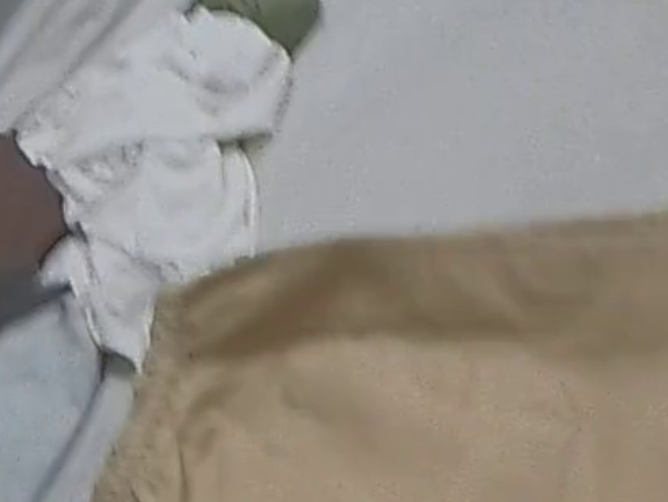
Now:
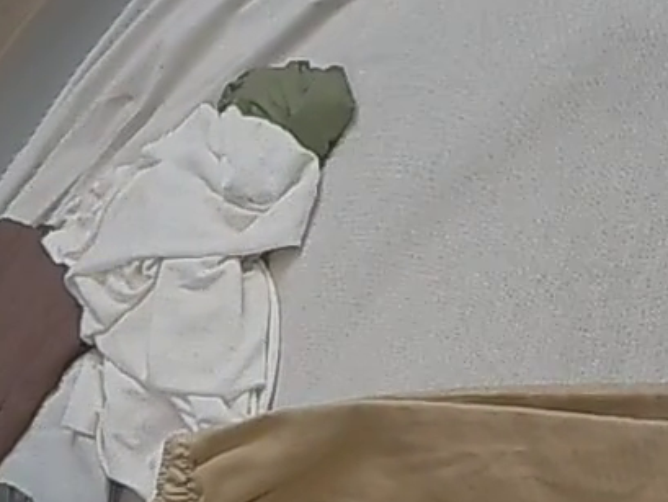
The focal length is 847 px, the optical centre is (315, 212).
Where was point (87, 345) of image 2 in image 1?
[71, 229]
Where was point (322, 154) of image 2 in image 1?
[291, 49]
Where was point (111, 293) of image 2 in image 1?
[94, 179]
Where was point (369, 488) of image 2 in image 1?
[352, 312]
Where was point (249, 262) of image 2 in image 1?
[226, 145]
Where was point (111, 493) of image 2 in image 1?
[102, 358]
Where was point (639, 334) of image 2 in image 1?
[586, 177]
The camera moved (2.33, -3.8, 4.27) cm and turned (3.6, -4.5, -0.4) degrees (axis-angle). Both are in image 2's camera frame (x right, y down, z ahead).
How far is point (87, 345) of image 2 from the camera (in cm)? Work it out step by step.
Match in image 1: (71, 229)
Lens distortion: small
Without the rotation = (71, 229) rotated by (-3.6, 4.5, 0.4) degrees = (141, 280)
Shift in y = 280 - 345 = -65 px
Pixels from centre = 280 - 212 = 68 px
Depth = (focal length · move down - pixels from centre · move ahead) / shift = (847 · (-3.8) - 68 · 4.27) / (-65) = (-3218.6 - 290.36) / (-65) = -3508.96 / (-65) = 54.0 cm
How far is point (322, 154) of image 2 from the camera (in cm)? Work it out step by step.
Match in image 1: (291, 49)
Lens distortion: small
Without the rotation = (291, 49) rotated by (-3.6, 4.5, 0.4) degrees = (358, 104)
Shift in y = 104 - 154 = -50 px
Pixels from centre = 104 - 212 = -108 px
Depth = (focal length · move down - pixels from centre · move ahead) / shift = (847 · (-3.8) - (-108) · 4.27) / (-50) = (-3218.6 - (-461.16)) / (-50) = -2757.44 / (-50) = 55.1 cm
